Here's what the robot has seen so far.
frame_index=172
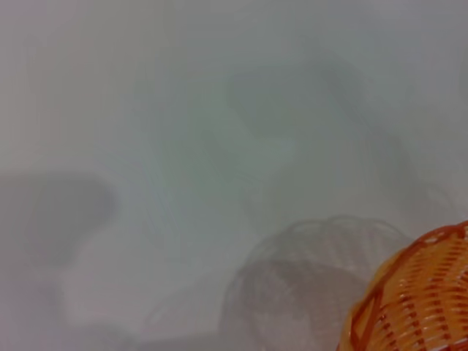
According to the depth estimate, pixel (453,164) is 35.8 cm from the camera.
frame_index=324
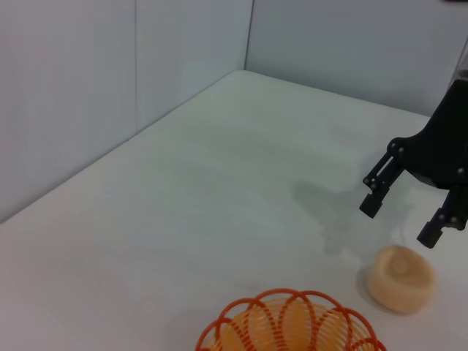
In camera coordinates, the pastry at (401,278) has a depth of 42.0 cm.
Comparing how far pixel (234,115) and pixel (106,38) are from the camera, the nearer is pixel (106,38).
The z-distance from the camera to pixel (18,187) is 45.2 cm.
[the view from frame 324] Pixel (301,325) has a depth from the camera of 33.8 cm.
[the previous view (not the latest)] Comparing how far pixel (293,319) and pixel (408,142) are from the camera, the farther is pixel (408,142).
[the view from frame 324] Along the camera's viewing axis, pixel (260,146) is 64.9 cm out.
